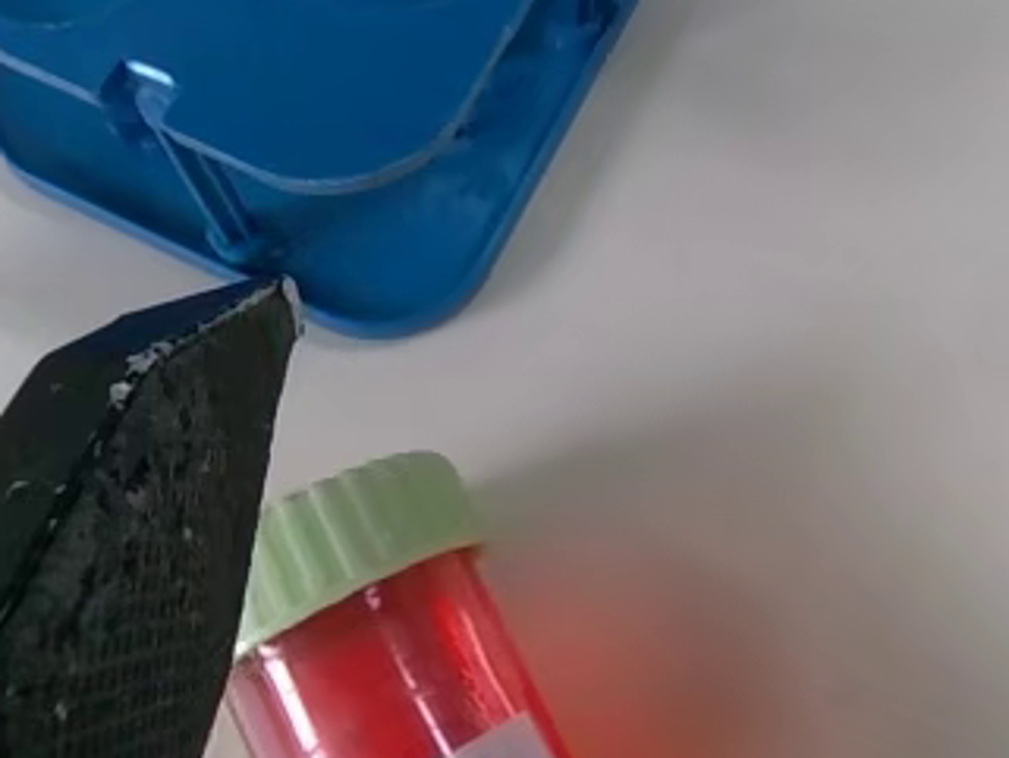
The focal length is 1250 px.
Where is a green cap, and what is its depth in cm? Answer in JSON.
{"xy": [366, 539], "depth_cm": 12.9}
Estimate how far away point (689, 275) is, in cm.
16.9
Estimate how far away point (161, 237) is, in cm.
15.4
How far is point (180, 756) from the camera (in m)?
0.075
